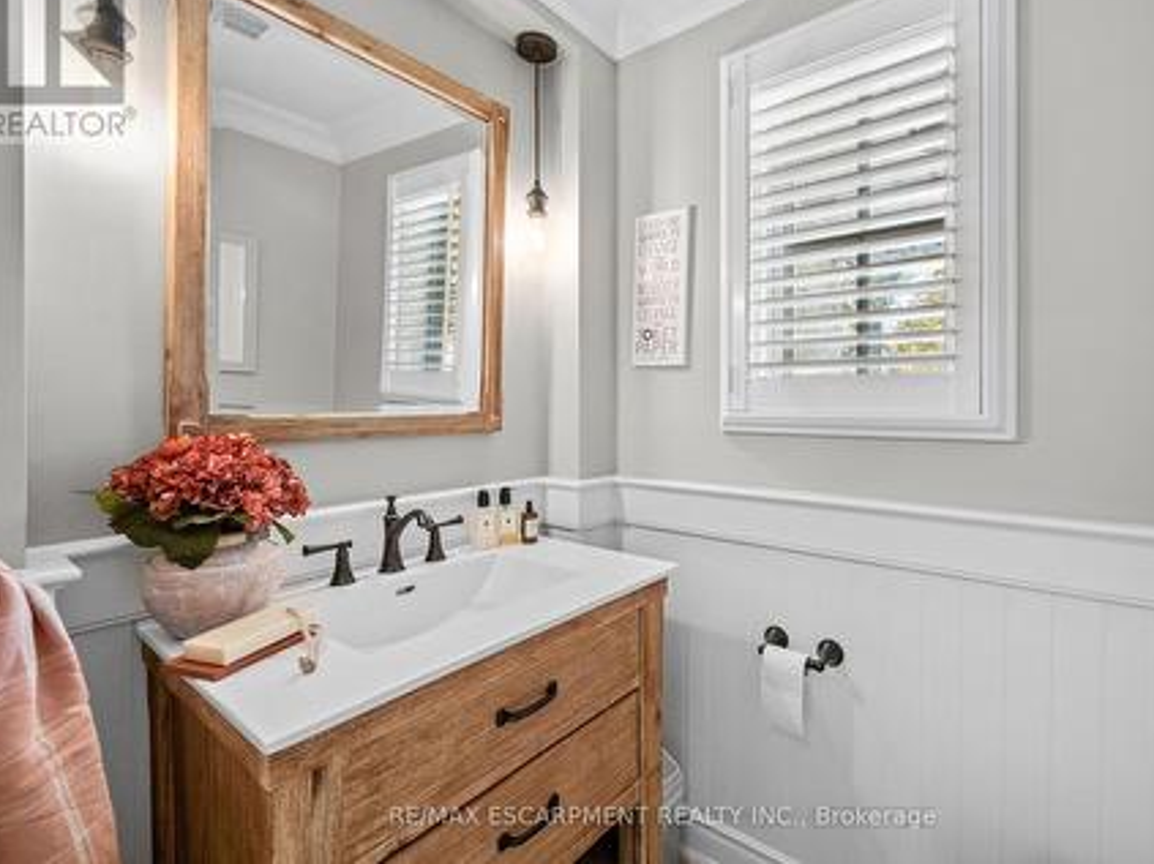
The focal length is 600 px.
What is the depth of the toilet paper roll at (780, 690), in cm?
145.4
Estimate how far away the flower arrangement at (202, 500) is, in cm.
91.9
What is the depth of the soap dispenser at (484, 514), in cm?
154.6
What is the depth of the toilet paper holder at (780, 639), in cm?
147.6
